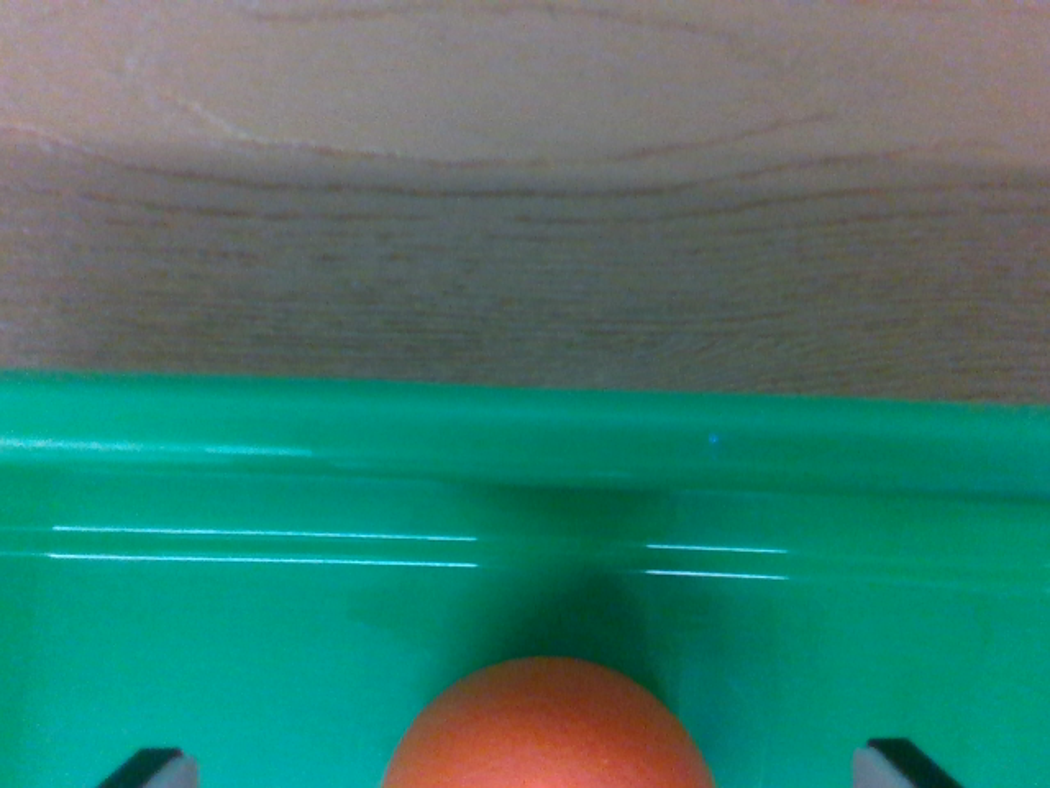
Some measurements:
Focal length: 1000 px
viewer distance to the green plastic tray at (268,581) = 0.255 metres
